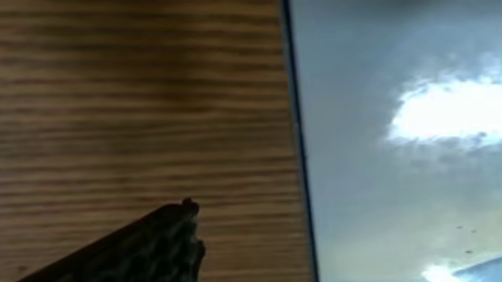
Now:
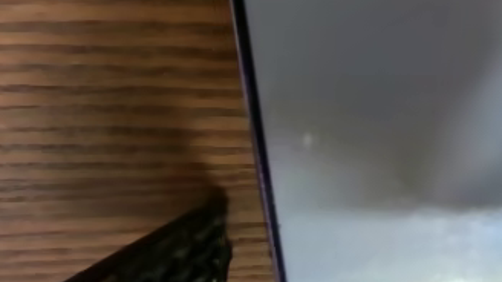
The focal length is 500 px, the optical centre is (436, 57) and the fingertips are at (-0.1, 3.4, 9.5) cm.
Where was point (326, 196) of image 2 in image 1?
[348, 132]
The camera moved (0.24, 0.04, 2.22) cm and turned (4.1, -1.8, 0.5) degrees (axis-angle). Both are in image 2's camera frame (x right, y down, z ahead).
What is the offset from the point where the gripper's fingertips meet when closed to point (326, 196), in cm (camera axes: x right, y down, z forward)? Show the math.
Same point in image 1: (348, 132)
Lens distortion: small
With the camera's turn undone = (348, 132) rotated by (-4.1, 1.8, -0.5) degrees = (364, 169)
Parallax in x = 364 - 326 = 38 px
Pixels from centre = 364 - 436 = -72 px
Depth = (focal length * move right - pixels from centre * move ahead) / parallax = (500 * 0.24 - (-72) * 2.22) / 38 = (120 - (-159.84)) / 38 = 279.84 / 38 = 7.4 cm
Right of the camera = (x - centre x) * depth / focal length = (326 - 436) * 7.4 / 500 = -1.6 cm
Down from the camera = (y - centre y) * depth / focal length = (196 - 57) * 7.4 / 500 = 2.1 cm
Offset = (right, down, depth) - fingertips = (-1.6, 2.1, 7.4) - (-0.1, 3.4, 9.5) = (-1.5, -1.3, -2.1) cm
Between the fingers? no
